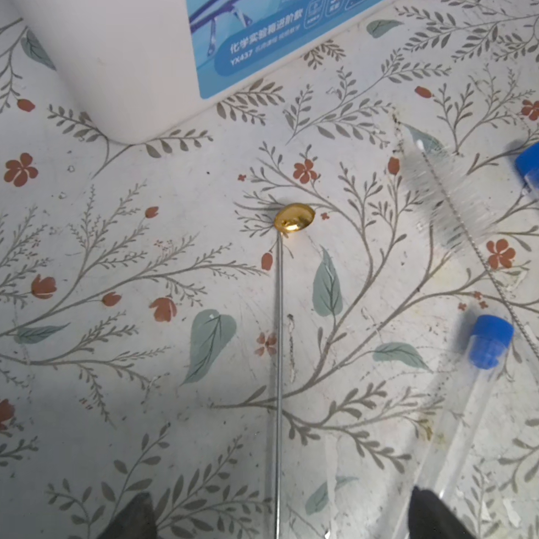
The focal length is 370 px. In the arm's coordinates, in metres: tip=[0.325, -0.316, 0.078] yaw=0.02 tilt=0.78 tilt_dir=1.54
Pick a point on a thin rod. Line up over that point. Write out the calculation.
Thin rod: pixel (278, 371)
Going straight down, the gripper lands at: (271, 483)
Offset right in the image ≈ 0.002 m
Offset up in the image ≈ 0.042 m
Image right, in the arm's axes = (cos(yaw), sin(yaw)) = (cos(0.02), sin(0.02)) = (1.000, 0.020)
Image up, in the arm's axes = (-sin(yaw), cos(yaw)) = (-0.020, 1.000)
Move = offset right × image right + offset up × image up = 0.002 × (1.000, 0.020) + 0.042 × (-0.020, 1.000) = (0.001, 0.042) m
Goal = tip + move = (0.325, -0.316) + (0.001, 0.042) = (0.326, -0.274) m
Length of the move = √(0.001² + 0.042²) = 0.042 m
Lined up before moving (within 0.02 m)? 0.042 ≥ 0.02, so no
